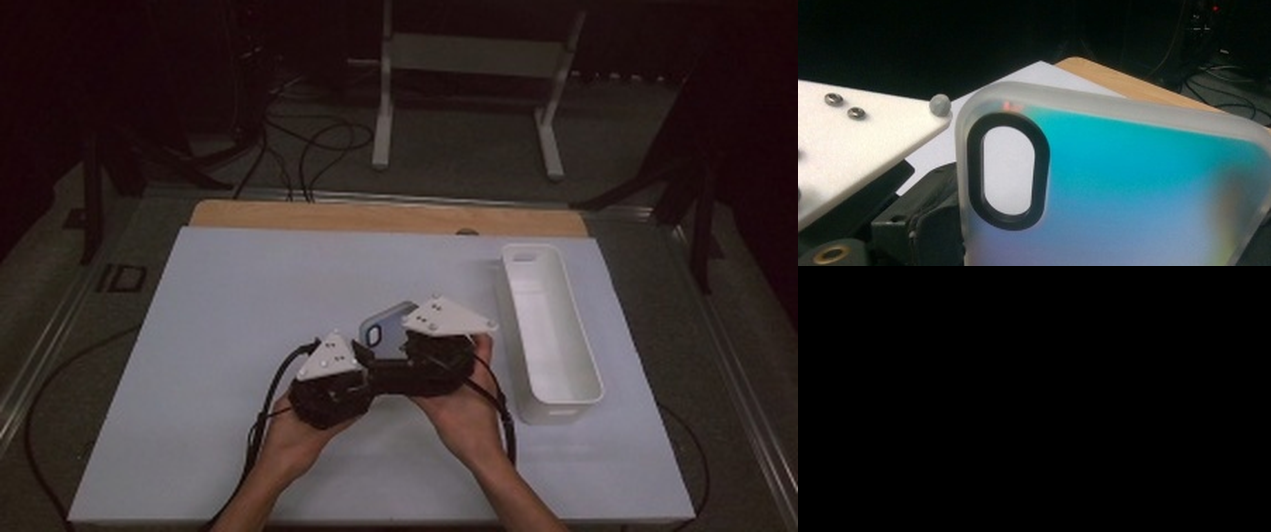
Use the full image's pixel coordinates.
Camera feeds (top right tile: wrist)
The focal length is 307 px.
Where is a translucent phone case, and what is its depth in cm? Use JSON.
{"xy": [1128, 204], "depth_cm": 6.8}
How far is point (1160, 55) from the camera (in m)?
1.482
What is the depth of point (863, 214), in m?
0.119
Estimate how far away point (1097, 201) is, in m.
0.069
